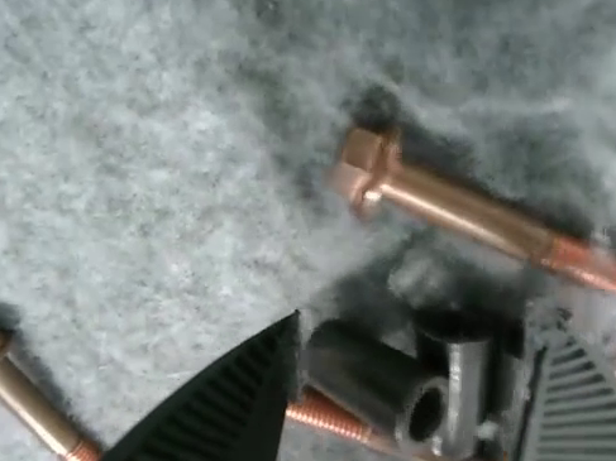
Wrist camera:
**How far from the camera would you say point (330,384) is in cm?**
13.1

**Can you tell how far the bolts seen at (473,219) is from the camera in cm?**
11.5

**Point (254,207) or point (85,426): which one is nearer the camera?**
point (254,207)

**Point (39,392) is it farther from camera than point (437,17)? Yes or no?**
Yes.

**Work out how far point (339,202) is from the camera's viewpoint. I need it in cm.**
12.8

**If I'm looking through this camera, how far away is point (308,104) in cm?**
11.9

